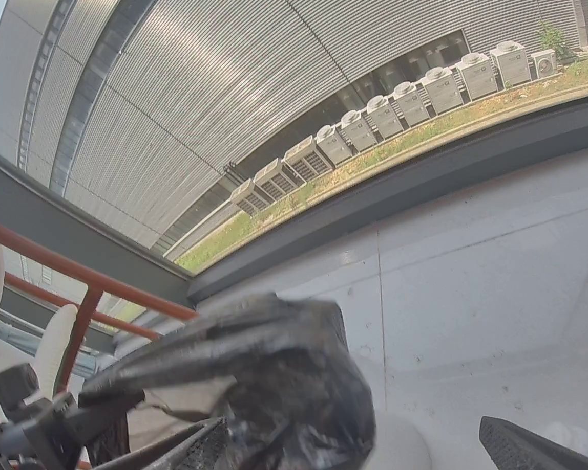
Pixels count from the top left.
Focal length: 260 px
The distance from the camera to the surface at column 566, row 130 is 0.321 m.
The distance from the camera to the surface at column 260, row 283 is 0.779 m.
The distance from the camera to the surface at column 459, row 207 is 0.452 m.
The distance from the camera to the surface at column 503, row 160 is 0.404 m.
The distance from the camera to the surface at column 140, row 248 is 0.933 m.
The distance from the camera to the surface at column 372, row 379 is 0.378 m.
